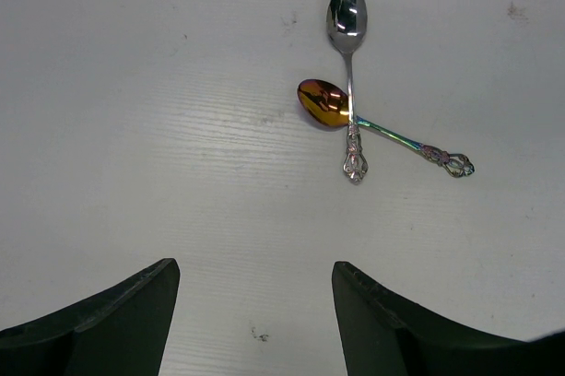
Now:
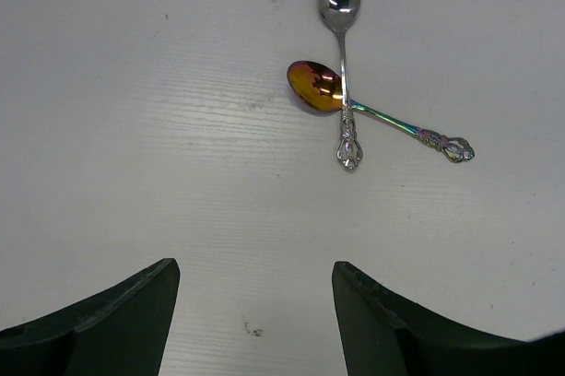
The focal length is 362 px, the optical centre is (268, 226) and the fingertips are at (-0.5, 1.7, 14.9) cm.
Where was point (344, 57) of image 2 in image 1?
[351, 77]
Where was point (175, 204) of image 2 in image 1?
[187, 211]
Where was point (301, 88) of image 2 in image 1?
[311, 105]
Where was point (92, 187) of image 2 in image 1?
[107, 194]
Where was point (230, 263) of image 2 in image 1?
[239, 269]
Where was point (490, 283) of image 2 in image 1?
[491, 293]
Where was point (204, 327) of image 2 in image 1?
[211, 331]
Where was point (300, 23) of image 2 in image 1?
[309, 45]
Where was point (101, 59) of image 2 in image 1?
[122, 74]
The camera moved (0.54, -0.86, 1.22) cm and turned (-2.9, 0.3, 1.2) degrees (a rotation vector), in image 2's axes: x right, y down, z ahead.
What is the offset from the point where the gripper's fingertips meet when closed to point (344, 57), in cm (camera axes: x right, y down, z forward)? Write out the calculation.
In image 1: (351, 77)
Lens distortion: small
With the camera's turn undone = (351, 77) rotated by (2.9, -0.3, -1.2) degrees = (347, 54)
Parallax in x = 347 - 344 = 3 px, too small to triangulate
Depth by eye ≈ 28.6 cm
Right of the camera ≈ 6.1 cm
Down from the camera ≈ -13.5 cm
Offset = (right, down, depth) - fingertips = (6.1, -13.5, 28.6) - (-0.5, 1.7, 14.9) = (6.6, -15.2, 13.7) cm
Would the fingertips close on that exact spot? no
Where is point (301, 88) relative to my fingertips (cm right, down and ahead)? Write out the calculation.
In image 1: (311, 105)
Lens distortion: small
With the camera's turn undone = (311, 105) rotated by (2.9, -0.3, -1.2) degrees = (307, 83)
Parallax in x = 307 - 301 = 6 px, too small to triangulate
Depth by eye ≈ 27.2 cm
Right of the camera = (x - centre x) × depth / focal length = (301 - 268) × 27.2 / 362 = 2.5 cm
Down from the camera = (y - centre y) × depth / focal length = (88 - 226) × 27.2 / 362 = -10.4 cm
Offset = (right, down, depth) - fingertips = (2.5, -10.4, 27.2) - (-0.5, 1.7, 14.9) = (3.0, -12.1, 12.3) cm
Would the fingertips close on that exact spot? no
